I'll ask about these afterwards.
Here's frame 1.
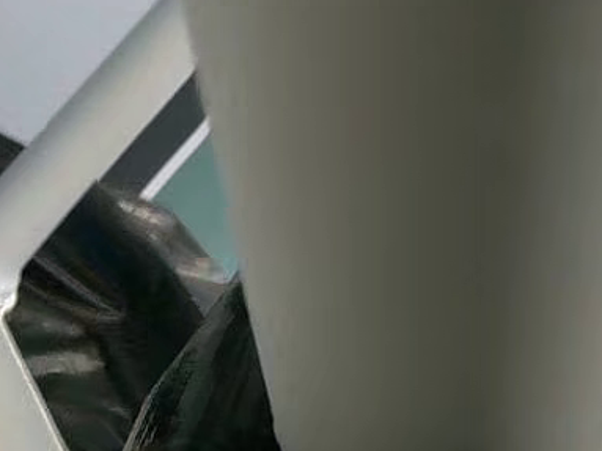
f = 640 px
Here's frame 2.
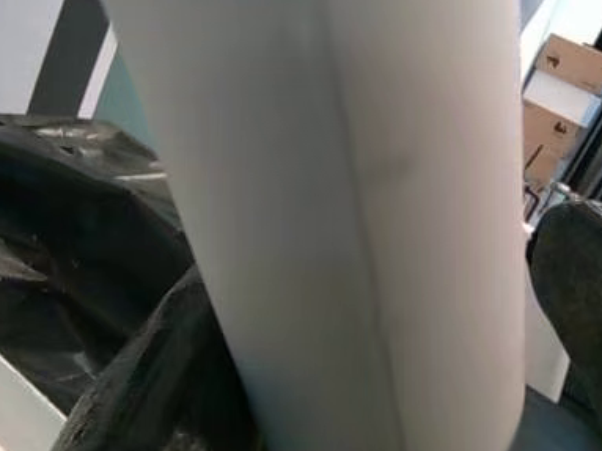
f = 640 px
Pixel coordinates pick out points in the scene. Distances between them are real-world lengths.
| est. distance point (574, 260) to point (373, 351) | 3.8cm |
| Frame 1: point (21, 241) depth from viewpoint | 35.0cm |
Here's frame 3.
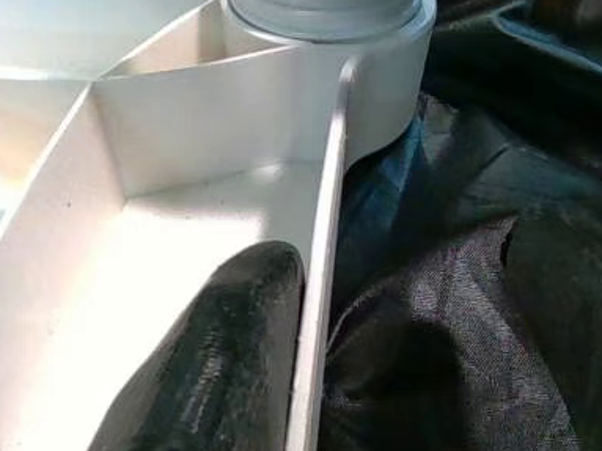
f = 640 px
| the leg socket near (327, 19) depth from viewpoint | 13.8cm |
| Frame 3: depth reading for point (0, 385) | 11.5cm |
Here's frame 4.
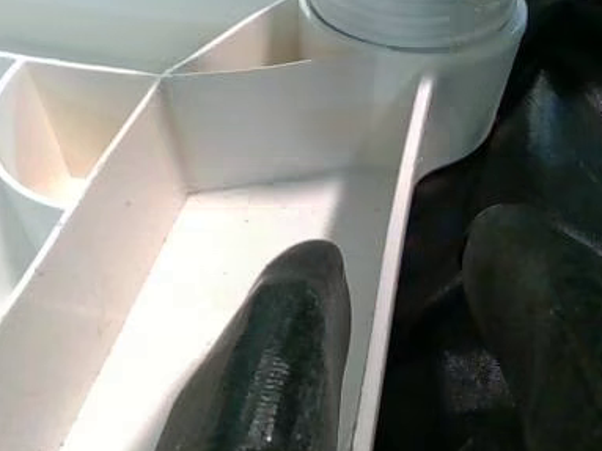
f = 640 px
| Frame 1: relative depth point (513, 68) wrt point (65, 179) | -30.4cm |
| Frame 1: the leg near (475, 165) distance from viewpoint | 4.7cm |
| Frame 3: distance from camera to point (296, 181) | 16.2cm |
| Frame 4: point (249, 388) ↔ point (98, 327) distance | 8.6cm |
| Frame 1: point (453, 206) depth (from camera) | 4.9cm |
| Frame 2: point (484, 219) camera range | 6.0cm |
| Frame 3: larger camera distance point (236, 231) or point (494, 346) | point (236, 231) |
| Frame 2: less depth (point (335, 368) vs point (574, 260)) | point (335, 368) |
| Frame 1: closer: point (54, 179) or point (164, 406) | point (164, 406) |
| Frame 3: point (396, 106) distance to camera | 15.3cm |
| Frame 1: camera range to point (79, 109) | 34.2cm |
